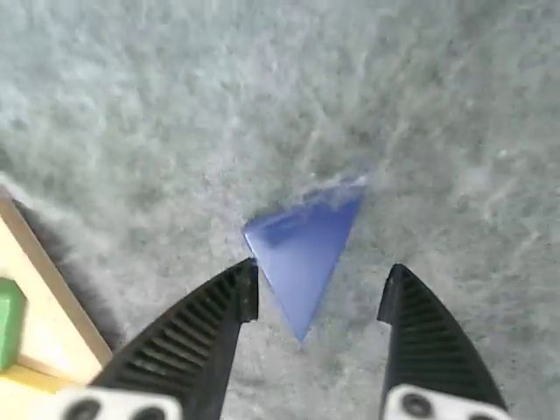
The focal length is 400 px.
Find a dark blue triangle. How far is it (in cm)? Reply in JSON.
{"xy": [306, 249], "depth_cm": 13.8}
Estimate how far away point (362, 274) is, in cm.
14.5
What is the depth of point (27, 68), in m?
0.13
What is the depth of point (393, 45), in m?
0.12
